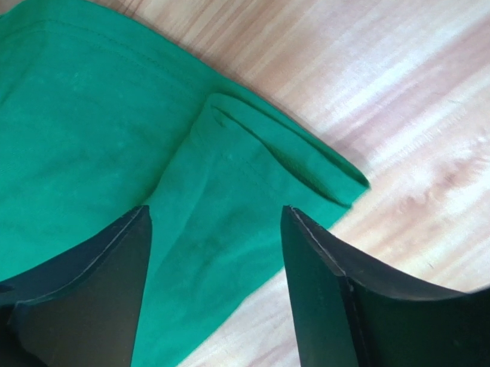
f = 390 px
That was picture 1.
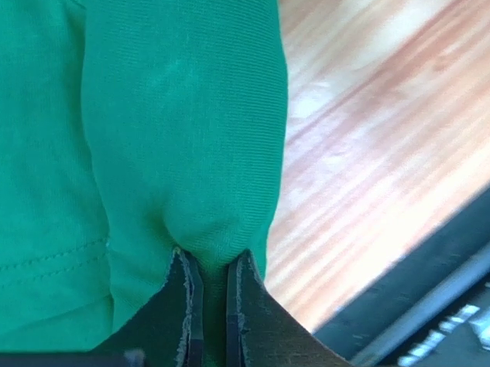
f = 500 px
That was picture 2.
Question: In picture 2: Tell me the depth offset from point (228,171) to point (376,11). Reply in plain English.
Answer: 5 centimetres farther.

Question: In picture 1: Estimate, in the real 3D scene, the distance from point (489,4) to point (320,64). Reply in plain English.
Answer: Just about 8 centimetres.

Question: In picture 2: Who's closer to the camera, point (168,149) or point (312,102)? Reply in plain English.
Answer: I'd say point (168,149).

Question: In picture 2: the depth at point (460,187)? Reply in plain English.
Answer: About 21 centimetres from the camera.

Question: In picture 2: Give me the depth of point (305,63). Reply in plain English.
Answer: It's 18 centimetres away.

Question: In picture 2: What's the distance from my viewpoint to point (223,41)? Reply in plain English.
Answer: It's roughly 14 centimetres from the lens.

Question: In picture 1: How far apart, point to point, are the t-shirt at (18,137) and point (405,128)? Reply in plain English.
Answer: roughly 22 centimetres

